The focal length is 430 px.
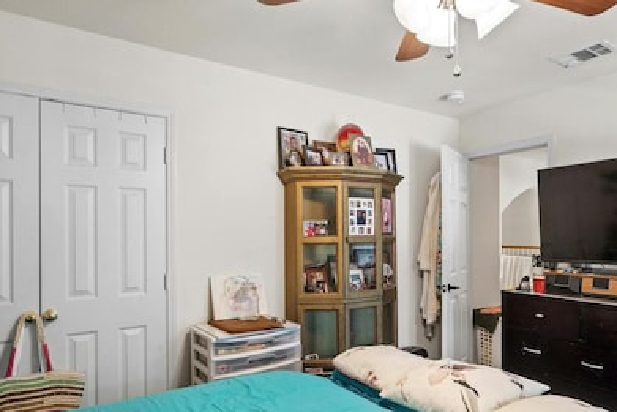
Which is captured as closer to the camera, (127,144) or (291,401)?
(291,401)

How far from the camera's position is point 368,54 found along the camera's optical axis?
2781mm

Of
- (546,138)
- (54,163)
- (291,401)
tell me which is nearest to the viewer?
(291,401)

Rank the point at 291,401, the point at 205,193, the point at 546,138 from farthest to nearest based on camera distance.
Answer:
the point at 546,138, the point at 205,193, the point at 291,401

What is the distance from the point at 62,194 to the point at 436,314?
2935 millimetres

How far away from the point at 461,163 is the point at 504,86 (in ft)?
2.56

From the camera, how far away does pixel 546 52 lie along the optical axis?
272cm

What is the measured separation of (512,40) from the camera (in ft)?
8.42

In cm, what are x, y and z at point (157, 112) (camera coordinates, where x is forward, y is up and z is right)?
(272, 56, -92)

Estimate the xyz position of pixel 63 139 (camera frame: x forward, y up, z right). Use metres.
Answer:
(2.46, 0.36, -1.34)

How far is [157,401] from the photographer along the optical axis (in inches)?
63.3

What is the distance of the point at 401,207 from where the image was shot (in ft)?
12.2

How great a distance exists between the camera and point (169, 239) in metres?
2.71

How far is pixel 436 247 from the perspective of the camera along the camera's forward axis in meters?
3.69

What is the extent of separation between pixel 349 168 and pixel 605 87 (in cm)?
192

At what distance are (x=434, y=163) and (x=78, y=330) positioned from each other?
10.2 feet

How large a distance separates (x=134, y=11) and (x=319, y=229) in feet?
5.61

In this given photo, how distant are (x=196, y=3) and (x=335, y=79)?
1.23m

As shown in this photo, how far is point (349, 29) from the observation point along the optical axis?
246 cm

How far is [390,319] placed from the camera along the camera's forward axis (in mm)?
3297

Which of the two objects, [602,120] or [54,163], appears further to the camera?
[602,120]

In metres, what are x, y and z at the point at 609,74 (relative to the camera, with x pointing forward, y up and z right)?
(3.04, 0.92, 2.14)

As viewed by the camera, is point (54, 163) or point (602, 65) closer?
point (54, 163)
